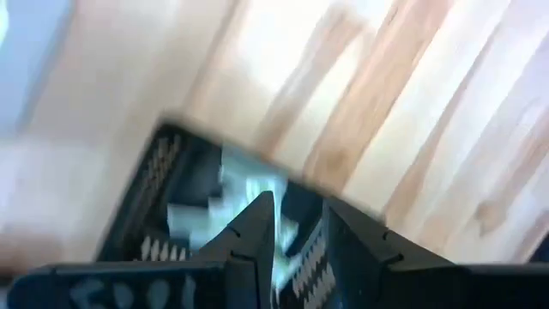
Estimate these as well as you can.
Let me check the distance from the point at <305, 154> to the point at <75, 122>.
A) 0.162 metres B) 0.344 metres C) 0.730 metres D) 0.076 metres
A) 0.162 metres
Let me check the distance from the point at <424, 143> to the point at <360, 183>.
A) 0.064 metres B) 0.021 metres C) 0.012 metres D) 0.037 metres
A) 0.064 metres
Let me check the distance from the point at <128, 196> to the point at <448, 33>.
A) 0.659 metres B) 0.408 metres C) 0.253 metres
C) 0.253 metres
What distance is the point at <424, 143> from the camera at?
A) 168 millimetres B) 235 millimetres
B) 235 millimetres
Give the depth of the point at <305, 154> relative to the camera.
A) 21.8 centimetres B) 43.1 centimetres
A) 21.8 centimetres
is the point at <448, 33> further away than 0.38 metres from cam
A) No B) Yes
A) No
